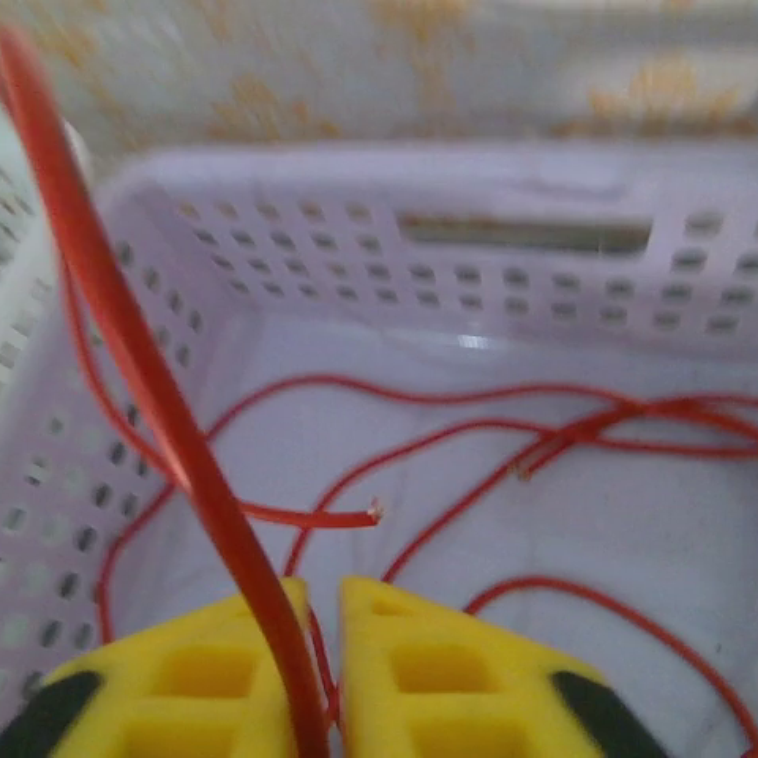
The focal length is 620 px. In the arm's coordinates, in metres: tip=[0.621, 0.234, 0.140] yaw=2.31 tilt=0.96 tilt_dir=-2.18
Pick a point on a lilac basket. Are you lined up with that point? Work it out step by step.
Lilac basket: at (523, 255)
Where the gripper would land if it went straight down: (433, 644)
Error right in the picture ≈ 0.041 m
Error up in the picture ≈ 0.100 m
Picture right, in the arm's axes = (cos(yaw), sin(yaw)) = (cos(2.31), sin(2.31)) = (-0.674, 0.739)
Picture up, in the arm's axes = (-sin(yaw), cos(yaw)) = (-0.739, -0.674)
Move = error right × picture right + error up × picture up = 0.041 × (-0.674, 0.739) + 0.100 × (-0.739, -0.674) = (-0.102, -0.037) m
Goal = tip + move = (0.621, 0.234) + (-0.102, -0.037) = (0.519, 0.197) m
Length of the move = √((-0.102)² + (-0.037)²) = 0.109 m
Lined up (within 0.02 m)? 0.109 ≥ 0.02, so no
